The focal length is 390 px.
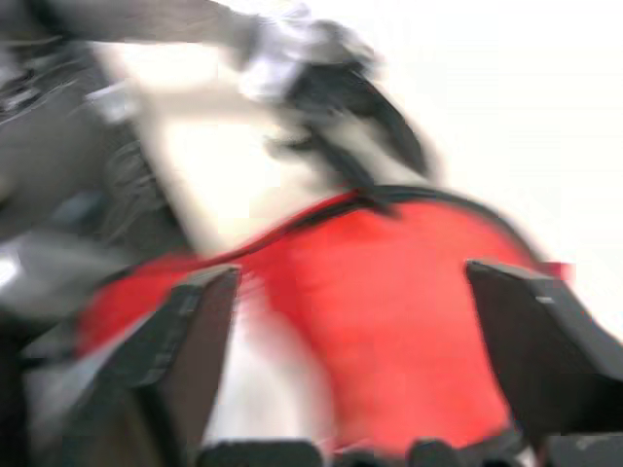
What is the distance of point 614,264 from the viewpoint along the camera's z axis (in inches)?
10.03

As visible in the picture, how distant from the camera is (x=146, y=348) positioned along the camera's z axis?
64mm

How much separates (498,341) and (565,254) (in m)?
0.211

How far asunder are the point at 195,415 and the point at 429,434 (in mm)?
154

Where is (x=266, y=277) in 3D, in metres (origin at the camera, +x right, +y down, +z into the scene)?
(-0.024, 0.027, 0.229)

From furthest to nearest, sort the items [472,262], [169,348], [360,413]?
[360,413]
[472,262]
[169,348]

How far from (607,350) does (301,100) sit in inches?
8.29

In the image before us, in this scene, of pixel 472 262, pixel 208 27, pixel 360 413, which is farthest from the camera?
pixel 208 27

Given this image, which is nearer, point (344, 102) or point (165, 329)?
point (165, 329)

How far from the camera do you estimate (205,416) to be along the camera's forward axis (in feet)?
0.260

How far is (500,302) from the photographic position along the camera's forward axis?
0.088 meters

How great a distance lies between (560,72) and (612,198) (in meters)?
0.143

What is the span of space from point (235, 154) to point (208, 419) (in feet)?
0.740

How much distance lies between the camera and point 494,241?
0.815ft

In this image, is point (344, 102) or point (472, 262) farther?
point (344, 102)

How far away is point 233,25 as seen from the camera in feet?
0.839

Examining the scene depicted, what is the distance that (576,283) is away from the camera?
245 mm

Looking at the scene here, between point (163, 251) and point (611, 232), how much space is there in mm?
323

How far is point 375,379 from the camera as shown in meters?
0.198

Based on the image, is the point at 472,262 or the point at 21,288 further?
the point at 21,288

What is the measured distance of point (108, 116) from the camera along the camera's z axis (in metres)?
0.289

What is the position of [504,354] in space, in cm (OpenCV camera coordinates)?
(4.5, 2.7, 8.6)

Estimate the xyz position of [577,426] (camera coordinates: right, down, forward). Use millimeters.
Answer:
(46, 33, 64)
